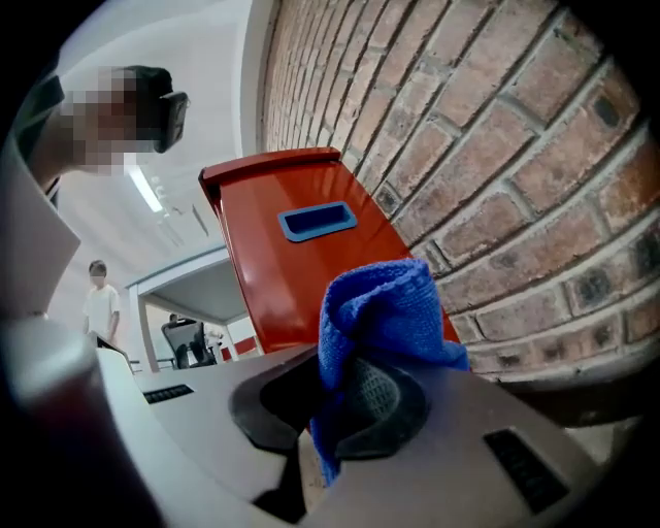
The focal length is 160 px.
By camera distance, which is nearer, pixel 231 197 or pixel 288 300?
pixel 288 300

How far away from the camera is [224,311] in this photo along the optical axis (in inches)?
45.18

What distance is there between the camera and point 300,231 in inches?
5.91

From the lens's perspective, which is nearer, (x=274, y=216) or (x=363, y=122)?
(x=274, y=216)

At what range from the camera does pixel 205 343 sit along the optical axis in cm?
157.8

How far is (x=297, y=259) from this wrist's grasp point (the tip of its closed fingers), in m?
0.07

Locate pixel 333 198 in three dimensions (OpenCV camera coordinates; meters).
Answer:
(0.001, -0.078, 0.177)

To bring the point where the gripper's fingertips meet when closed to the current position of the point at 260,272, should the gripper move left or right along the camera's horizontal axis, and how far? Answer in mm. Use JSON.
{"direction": "left", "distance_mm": 52}

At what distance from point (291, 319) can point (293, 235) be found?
73 mm

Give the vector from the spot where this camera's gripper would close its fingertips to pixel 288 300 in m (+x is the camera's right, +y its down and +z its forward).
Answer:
(-0.027, -0.025, 0.009)

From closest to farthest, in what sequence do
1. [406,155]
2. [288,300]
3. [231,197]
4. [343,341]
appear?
[343,341], [288,300], [231,197], [406,155]

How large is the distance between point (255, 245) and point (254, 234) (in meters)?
0.01

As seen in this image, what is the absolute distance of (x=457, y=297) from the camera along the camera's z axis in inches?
7.12

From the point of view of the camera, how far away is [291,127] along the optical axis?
43.8cm

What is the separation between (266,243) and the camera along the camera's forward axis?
5.13 inches

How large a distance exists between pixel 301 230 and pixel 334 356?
0.12 metres

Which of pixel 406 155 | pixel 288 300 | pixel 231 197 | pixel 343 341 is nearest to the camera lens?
pixel 343 341

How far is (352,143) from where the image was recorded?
254 millimetres

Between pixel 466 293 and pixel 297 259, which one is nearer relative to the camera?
pixel 297 259

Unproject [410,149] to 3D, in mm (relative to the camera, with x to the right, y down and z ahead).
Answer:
(106, -157, 170)

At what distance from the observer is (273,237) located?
0.13 meters

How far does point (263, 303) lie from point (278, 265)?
0.109 ft

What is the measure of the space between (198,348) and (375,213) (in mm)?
2428

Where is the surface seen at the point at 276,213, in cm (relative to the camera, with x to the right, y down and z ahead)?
(-5.6, -5.0, 14.6)

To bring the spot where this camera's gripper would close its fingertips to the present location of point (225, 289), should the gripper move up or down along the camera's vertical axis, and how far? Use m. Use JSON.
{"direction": "down", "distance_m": 0.090}

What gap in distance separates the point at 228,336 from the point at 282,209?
1.75 metres

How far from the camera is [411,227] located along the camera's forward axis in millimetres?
217
